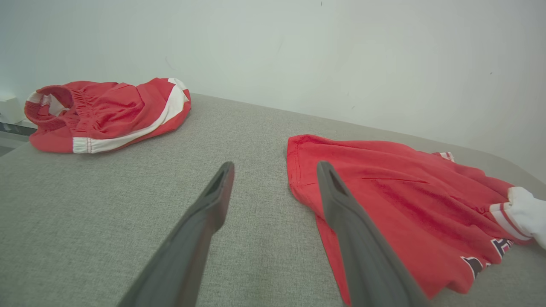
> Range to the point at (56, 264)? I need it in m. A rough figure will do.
0.16 metres
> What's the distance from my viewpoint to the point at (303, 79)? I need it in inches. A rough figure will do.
24 inches
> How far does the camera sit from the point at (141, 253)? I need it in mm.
175 millimetres
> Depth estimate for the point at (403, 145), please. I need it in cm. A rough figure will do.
32 centimetres
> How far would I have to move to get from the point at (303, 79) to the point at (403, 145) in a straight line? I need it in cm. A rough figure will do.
39 centimetres
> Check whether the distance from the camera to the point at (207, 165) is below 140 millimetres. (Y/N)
N
